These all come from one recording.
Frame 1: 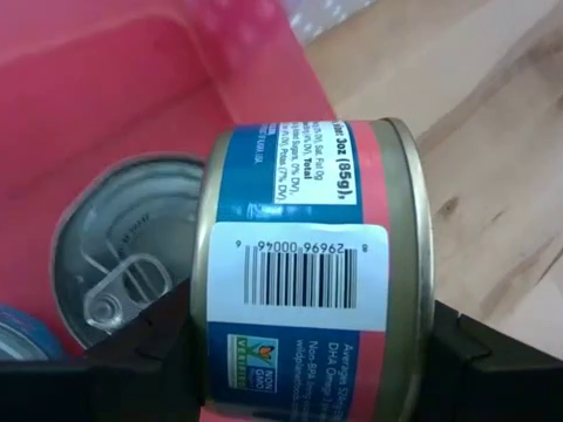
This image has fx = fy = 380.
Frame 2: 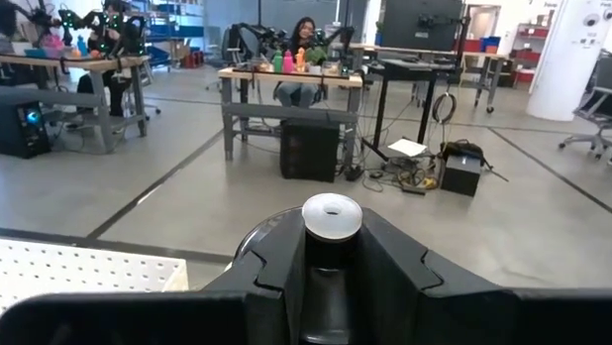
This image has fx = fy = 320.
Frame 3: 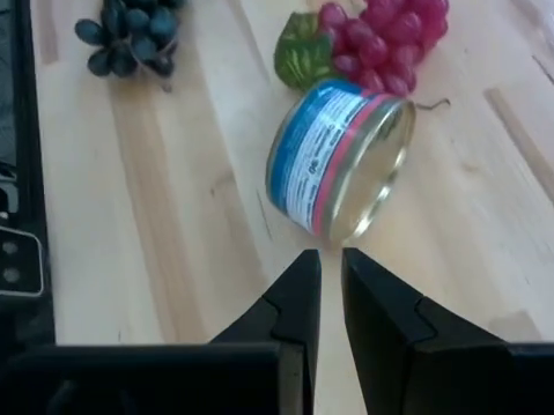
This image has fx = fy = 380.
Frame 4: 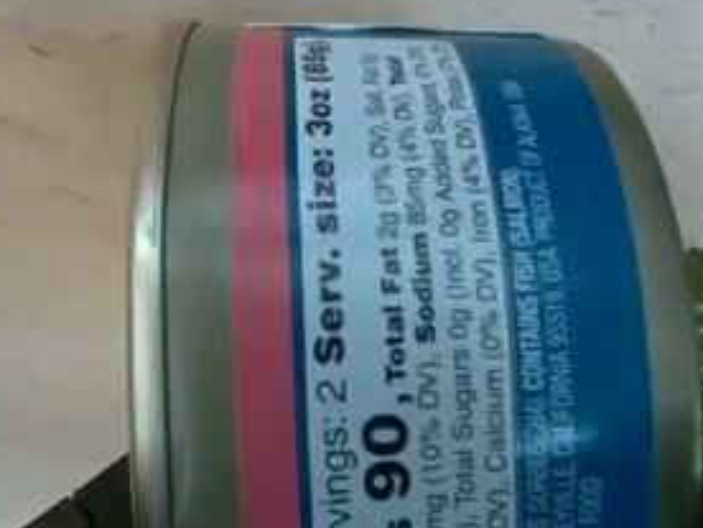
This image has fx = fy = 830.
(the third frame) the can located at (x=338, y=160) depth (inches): 6.4
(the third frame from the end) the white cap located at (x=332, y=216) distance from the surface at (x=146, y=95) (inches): 229.4
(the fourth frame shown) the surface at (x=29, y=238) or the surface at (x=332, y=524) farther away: surface at (x=29, y=238)
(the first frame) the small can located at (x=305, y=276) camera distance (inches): 2.7
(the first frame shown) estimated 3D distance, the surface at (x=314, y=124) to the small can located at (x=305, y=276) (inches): 1.5
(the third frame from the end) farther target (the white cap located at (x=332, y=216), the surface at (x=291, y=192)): surface at (x=291, y=192)
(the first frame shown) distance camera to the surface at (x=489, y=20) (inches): 10.8
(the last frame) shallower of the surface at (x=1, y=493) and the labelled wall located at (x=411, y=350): labelled wall located at (x=411, y=350)
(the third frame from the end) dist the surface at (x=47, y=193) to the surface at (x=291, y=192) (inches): 71.2
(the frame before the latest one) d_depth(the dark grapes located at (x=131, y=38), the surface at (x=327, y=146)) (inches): 4.4
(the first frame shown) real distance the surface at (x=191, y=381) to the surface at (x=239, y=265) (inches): 1.0
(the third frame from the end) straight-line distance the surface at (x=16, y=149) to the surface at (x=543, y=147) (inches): 226.4
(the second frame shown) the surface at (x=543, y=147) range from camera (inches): 160.9
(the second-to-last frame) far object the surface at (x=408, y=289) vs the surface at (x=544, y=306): surface at (x=544, y=306)
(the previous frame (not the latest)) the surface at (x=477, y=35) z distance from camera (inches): 10.2
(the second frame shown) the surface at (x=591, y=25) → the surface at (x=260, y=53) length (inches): 187.9
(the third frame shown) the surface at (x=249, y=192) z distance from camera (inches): 10.1
